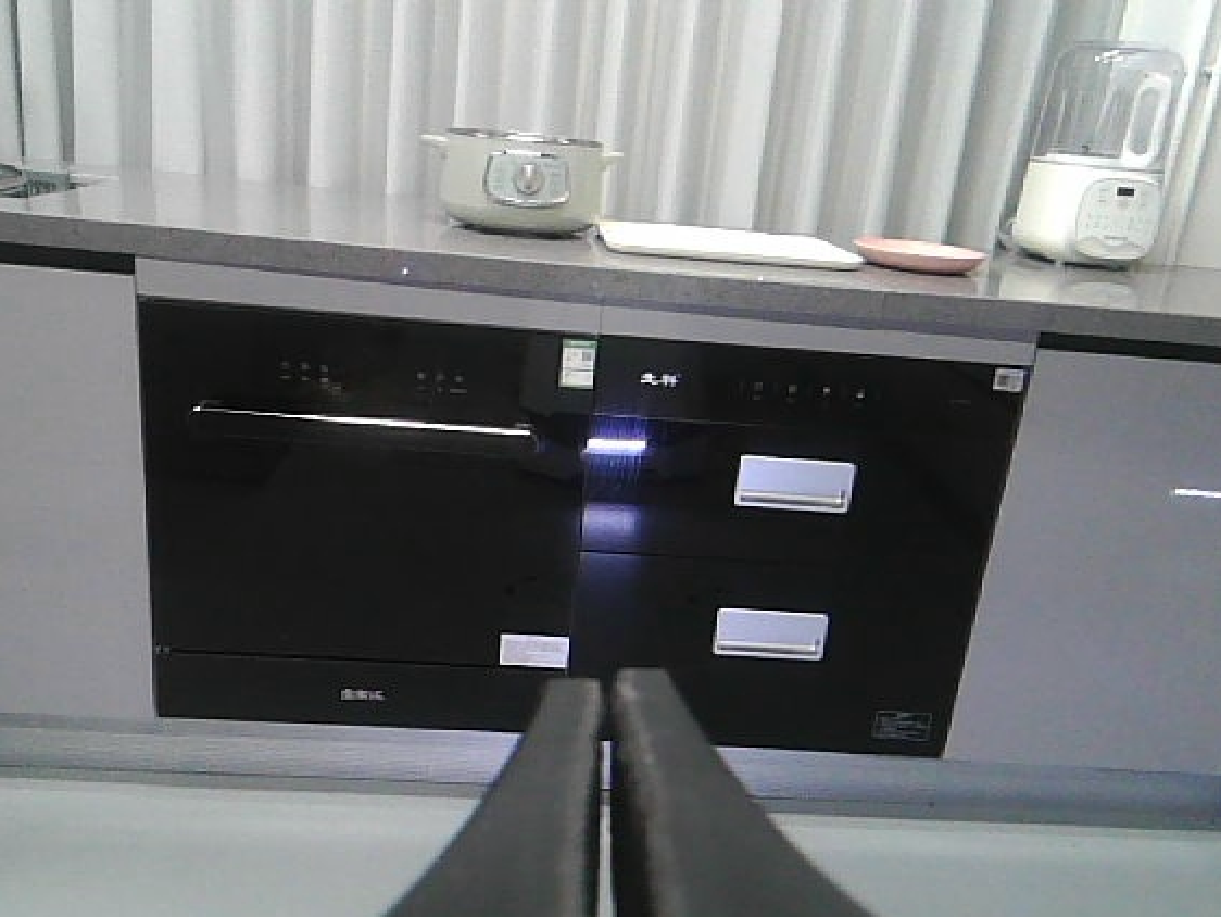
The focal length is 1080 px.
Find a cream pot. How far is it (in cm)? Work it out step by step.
Pixel: (515, 183)
Edges: (440, 175), (602, 191)
Size in pixels = sqrt((602 - 440)^2 + (191 - 175)^2) = 163 px
Real size ≈ 23.5 cm
Depth = focal length * real size / size in pixels = 1080 * 23.5 / 163 = 155.7 cm
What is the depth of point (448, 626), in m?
1.53
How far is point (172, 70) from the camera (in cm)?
185.1
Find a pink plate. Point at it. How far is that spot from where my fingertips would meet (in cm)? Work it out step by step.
Where the fingertips would meet: at (601, 747), depth ≈ 12.0 cm
Pink plate: at (920, 257), depth ≈ 155.3 cm
Ahead = object depth - fingertip depth = 155.3 - 12.0 = 143.3 cm
Right of the fingertips ≈ 46.0 cm
Down from the fingertips ≈ -34.7 cm
Distance = sqrt(ahead^2 + right^2 + down^2) = sqrt(143.3^2 + 46.0^2 + (-34.7)^2) = 154.5 cm
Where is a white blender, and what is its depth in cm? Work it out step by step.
Pixel: (1100, 164)
Edges: (1034, 143), (1163, 164)
Size in pixels = sqrt((1163 - 1034)^2 + (164 - 143)^2) = 131 px
Real size ≈ 22.8 cm
Depth = focal length * real size / size in pixels = 1080 * 22.8 / 131 = 188.0 cm
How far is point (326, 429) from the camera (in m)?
1.41
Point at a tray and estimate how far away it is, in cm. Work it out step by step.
Pixel: (726, 244)
Edges: (598, 235), (860, 256)
Size in pixels = sqrt((860 - 598)^2 + (256 - 235)^2) = 263 px
Real size ≈ 38.1 cm
Depth = focal length * real size / size in pixels = 1080 * 38.1 / 263 = 156.5 cm
